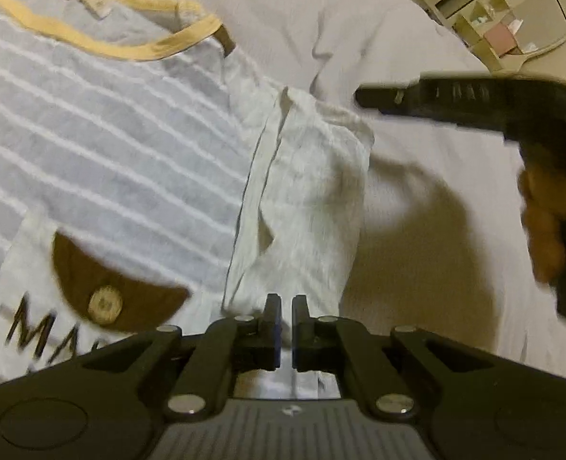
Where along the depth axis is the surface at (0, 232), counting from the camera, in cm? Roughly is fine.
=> approximately 10 cm
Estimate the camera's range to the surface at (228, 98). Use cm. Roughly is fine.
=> approximately 21 cm
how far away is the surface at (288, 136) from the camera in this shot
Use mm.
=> approximately 233 mm
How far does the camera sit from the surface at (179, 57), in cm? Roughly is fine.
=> approximately 20 cm
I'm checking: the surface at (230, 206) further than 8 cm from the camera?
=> yes
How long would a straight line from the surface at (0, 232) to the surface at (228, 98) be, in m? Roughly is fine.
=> approximately 0.15 m
